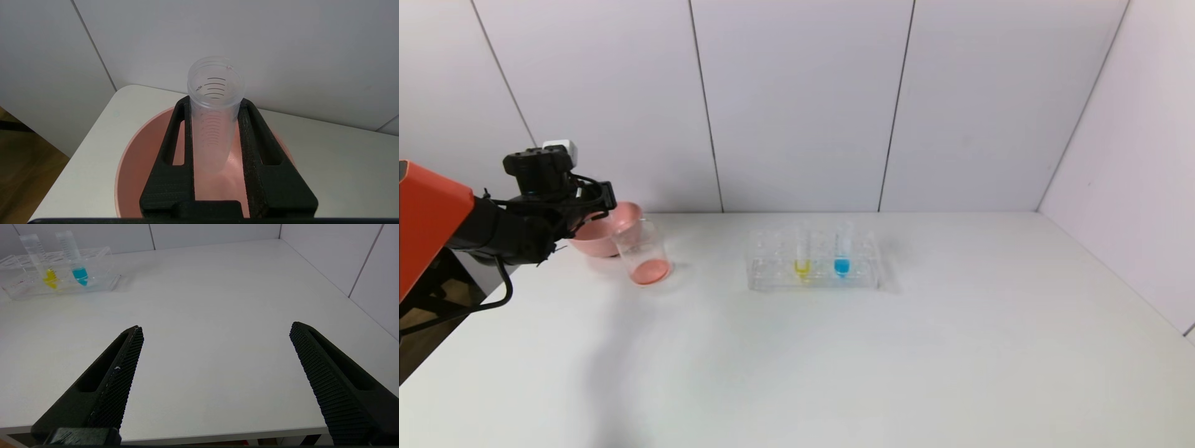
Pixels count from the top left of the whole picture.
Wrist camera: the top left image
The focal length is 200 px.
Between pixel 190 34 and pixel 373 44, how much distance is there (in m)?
0.182

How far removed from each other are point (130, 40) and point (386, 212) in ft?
1.155

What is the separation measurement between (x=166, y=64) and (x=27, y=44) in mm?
223

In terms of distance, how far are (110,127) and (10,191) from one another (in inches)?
44.83

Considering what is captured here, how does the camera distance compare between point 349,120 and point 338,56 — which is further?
point 349,120

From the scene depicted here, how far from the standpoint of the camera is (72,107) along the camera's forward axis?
447 mm

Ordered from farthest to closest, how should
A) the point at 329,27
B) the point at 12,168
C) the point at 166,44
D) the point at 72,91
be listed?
1. the point at 12,168
2. the point at 72,91
3. the point at 166,44
4. the point at 329,27

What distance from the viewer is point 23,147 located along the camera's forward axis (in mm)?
1144

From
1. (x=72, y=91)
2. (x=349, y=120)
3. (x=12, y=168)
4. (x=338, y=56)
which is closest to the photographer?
(x=338, y=56)

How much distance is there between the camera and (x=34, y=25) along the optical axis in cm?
26.8

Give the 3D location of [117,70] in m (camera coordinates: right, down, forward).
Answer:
(-0.122, -0.061, 0.307)

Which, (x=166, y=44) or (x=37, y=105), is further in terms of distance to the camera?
(x=37, y=105)

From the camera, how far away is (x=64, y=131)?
23.00 inches

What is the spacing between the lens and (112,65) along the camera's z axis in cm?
30.0

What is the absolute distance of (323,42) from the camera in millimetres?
199

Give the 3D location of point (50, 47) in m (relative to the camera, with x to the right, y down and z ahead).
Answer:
(-0.218, -0.094, 0.296)

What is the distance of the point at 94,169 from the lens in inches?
9.88

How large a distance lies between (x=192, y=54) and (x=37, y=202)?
116.9cm

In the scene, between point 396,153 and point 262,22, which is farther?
point 396,153

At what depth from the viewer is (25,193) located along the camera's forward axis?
3.242ft

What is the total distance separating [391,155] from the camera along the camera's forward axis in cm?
25.3

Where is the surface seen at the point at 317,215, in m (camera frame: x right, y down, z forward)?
(0.130, 0.113, 0.215)

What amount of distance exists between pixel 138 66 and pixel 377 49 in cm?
27.6
